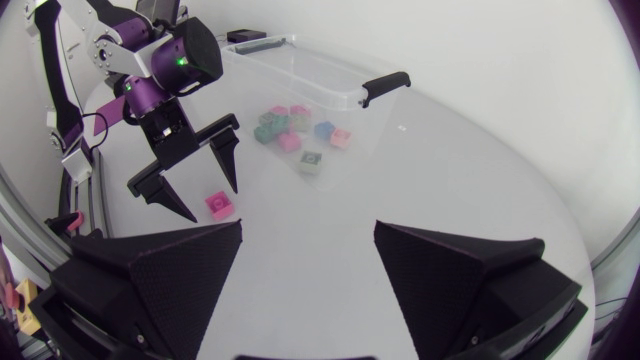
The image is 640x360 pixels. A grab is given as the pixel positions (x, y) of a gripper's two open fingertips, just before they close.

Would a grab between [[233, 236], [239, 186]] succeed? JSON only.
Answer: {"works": false, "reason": "slips"}

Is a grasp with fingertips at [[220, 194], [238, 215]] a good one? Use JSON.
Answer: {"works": true}

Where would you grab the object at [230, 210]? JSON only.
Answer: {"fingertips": [[206, 218], [236, 200]]}

